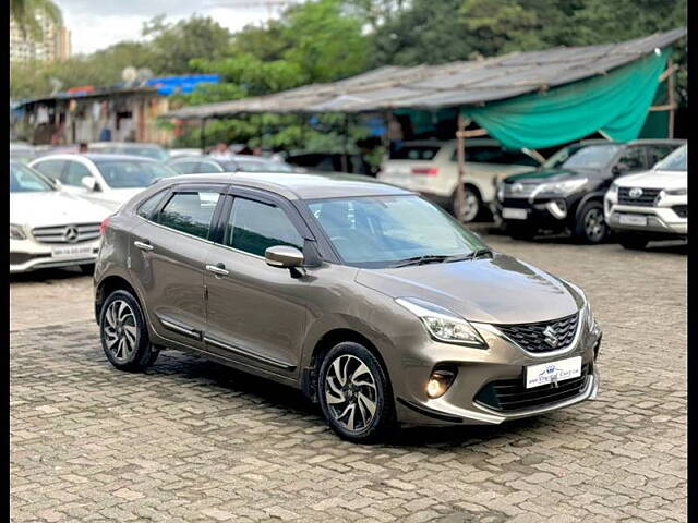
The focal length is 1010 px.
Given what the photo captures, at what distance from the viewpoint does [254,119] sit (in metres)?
37.6

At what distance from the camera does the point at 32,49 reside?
24.9 meters

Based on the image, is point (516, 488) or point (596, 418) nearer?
point (516, 488)

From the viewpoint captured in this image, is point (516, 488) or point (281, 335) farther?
point (281, 335)

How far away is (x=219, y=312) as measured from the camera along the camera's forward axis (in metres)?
6.67

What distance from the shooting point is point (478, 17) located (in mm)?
40406

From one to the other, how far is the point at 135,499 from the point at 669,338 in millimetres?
5643

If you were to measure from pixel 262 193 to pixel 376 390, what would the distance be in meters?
1.76

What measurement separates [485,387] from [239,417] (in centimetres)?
174

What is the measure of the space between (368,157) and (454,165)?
11.6 meters

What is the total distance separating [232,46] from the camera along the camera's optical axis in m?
56.0

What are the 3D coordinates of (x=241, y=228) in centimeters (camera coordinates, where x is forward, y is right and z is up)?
(674, -72, 22)

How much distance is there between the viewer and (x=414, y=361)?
5.43m

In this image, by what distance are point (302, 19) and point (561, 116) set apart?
75.4ft

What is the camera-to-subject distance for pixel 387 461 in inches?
217

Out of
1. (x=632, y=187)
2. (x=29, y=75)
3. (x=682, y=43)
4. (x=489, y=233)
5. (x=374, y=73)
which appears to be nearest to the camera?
(x=632, y=187)

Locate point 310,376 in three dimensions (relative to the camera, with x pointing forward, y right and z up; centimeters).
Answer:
(604, -23, -69)

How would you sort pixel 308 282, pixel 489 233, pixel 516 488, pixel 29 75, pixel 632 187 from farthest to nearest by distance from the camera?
1. pixel 29 75
2. pixel 489 233
3. pixel 632 187
4. pixel 308 282
5. pixel 516 488

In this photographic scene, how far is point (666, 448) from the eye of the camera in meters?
5.85

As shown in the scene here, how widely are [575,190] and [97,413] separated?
469 inches

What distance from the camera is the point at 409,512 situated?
477 cm

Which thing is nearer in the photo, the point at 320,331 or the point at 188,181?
the point at 320,331

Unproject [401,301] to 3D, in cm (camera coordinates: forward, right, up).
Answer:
(561, 29, -22)
